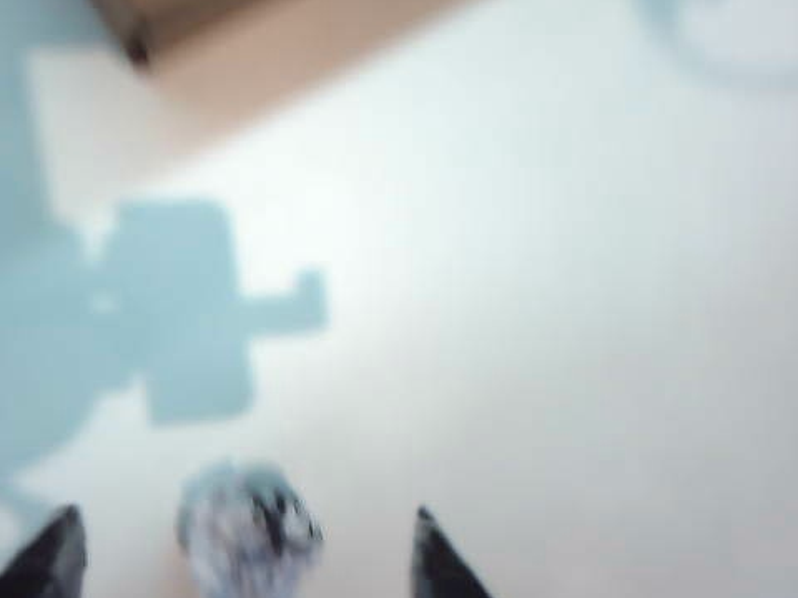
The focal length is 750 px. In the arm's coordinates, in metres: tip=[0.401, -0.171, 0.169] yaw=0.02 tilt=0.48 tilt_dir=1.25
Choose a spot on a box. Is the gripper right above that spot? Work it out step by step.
Box: pixel (133, 45)
Spot straight below the gripper: (212, 336)
Error right in the picture ≈ -0.023 m
Error up in the picture ≈ 0.083 m
Picture right, in the arm's axes = (cos(yaw), sin(yaw)) = (cos(0.02), sin(0.02)) = (1.000, 0.020)
Picture up, in the arm's axes = (-sin(yaw), cos(yaw)) = (-0.020, 1.000)
Move = error right × picture right + error up × picture up = -0.023 × (1.000, 0.020) + 0.083 × (-0.020, 1.000) = (-0.025, 0.083) m
Target = tip + move = (0.401, -0.171) + (-0.025, 0.083) = (0.376, -0.088) m
Length of the move = √((-0.025)² + 0.083²) = 0.087 m
Lined up (within 0.02 m)? 0.087 ≥ 0.02, so no
